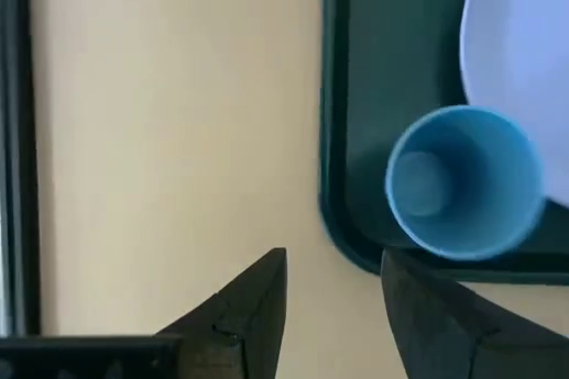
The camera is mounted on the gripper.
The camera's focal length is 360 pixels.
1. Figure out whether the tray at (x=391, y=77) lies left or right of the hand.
right
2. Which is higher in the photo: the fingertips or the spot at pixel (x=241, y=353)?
the fingertips
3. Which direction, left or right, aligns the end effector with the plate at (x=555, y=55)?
right
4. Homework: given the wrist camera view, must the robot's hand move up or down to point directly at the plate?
up
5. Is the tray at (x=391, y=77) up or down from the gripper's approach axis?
up
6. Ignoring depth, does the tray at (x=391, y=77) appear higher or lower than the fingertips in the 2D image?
higher
